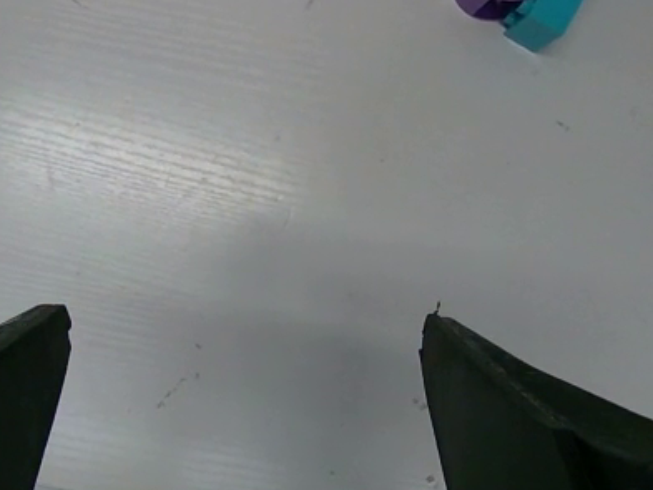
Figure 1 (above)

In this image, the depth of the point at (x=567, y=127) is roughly 34.7cm.
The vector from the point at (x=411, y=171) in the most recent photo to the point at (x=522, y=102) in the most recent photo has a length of 6.8cm.
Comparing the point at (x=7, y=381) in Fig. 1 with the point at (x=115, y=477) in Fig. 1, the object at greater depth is the point at (x=115, y=477) in Fig. 1.
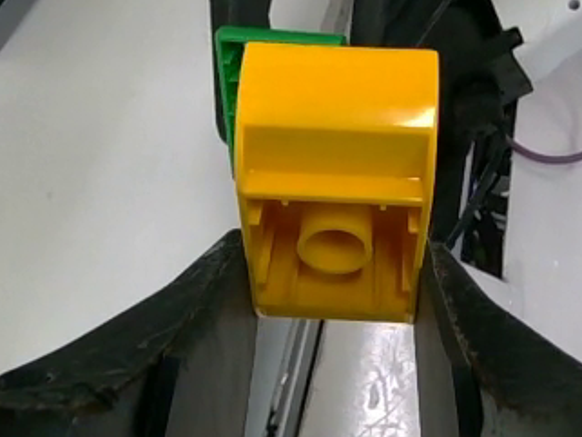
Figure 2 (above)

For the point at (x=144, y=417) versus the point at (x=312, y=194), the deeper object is the point at (x=312, y=194).
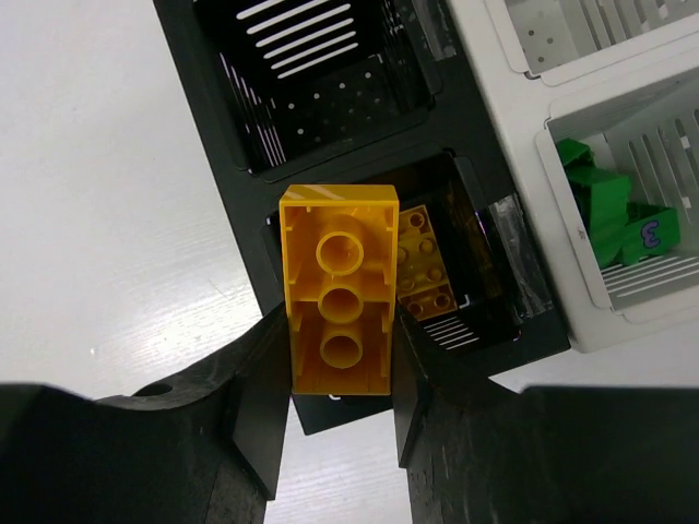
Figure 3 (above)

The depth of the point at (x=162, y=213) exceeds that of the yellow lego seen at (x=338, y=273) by 18.1cm.
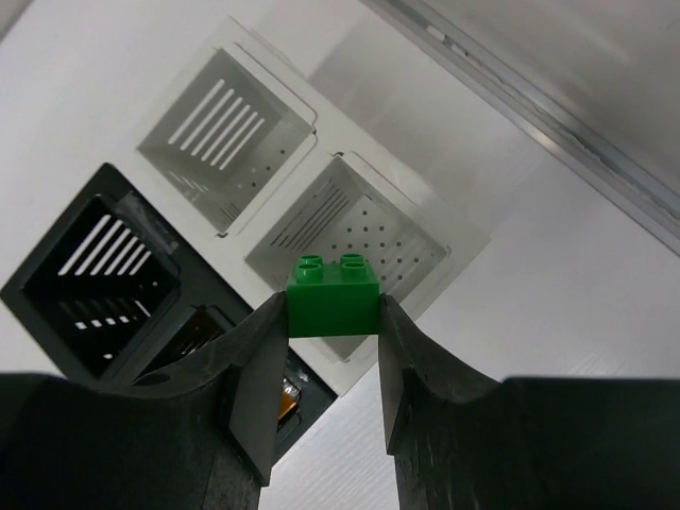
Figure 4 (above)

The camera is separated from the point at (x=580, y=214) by 31.0cm.
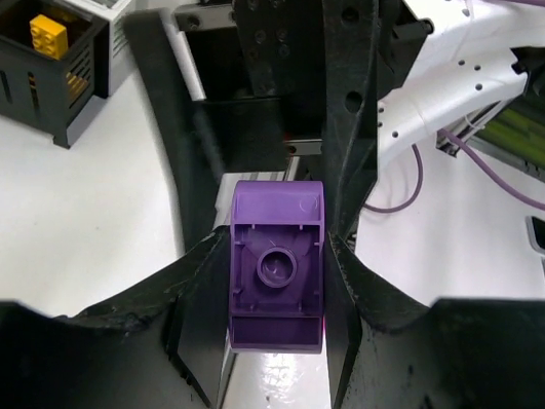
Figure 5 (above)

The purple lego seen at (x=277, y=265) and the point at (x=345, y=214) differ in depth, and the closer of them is the purple lego seen at (x=277, y=265).
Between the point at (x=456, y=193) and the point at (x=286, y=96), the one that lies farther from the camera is the point at (x=456, y=193).
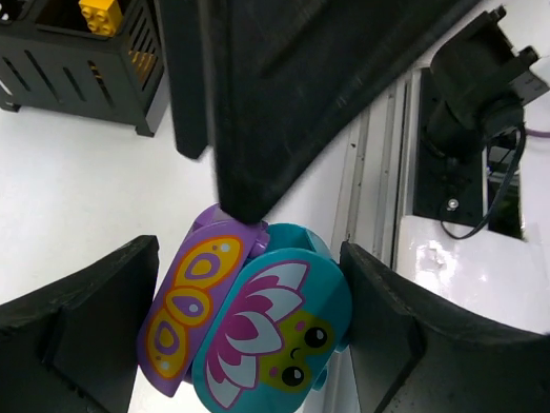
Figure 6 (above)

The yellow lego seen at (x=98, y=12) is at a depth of 39.5cm.
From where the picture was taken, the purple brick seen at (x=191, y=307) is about 12.7cm away.
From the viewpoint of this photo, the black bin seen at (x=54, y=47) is 35.4cm away.
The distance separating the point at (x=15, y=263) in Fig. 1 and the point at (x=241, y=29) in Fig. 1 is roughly 16.4cm.
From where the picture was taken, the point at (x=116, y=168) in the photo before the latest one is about 52.9cm away.
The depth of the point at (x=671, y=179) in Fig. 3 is 21.0cm.
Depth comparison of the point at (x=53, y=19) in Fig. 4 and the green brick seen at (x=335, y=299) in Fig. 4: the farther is the point at (x=53, y=19) in Fig. 4.
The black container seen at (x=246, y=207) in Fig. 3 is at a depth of 16.6cm.
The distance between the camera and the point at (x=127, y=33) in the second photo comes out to 56.4cm.
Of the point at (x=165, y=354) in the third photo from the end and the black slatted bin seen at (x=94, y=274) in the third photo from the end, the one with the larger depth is the black slatted bin seen at (x=94, y=274) in the third photo from the end.
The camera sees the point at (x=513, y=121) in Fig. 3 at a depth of 15.6cm.
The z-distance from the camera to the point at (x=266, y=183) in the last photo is 9.8cm.
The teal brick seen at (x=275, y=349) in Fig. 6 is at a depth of 12.9cm.
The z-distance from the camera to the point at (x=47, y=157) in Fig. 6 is 44.9cm.
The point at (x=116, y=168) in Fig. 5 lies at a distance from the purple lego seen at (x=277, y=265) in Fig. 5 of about 44.6cm.
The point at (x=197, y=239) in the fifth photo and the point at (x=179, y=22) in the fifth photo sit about 10.2cm from each other.
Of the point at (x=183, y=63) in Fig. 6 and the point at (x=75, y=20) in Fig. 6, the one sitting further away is the point at (x=75, y=20) in Fig. 6.
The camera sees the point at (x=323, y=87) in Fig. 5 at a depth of 19.2cm.
